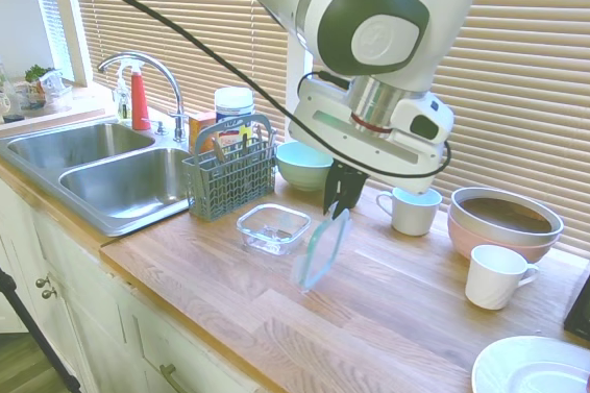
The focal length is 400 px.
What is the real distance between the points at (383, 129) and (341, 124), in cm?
5.6
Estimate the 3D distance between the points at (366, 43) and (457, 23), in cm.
10.7
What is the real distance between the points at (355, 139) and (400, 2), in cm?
18.3
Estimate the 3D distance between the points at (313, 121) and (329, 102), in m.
0.034
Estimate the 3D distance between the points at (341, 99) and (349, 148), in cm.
6.2
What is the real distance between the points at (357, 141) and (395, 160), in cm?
5.2
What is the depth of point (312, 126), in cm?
52.3
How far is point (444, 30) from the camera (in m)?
0.390
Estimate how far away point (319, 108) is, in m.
0.509
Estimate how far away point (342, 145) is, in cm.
51.7
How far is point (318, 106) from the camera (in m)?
0.505
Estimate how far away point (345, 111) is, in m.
0.492
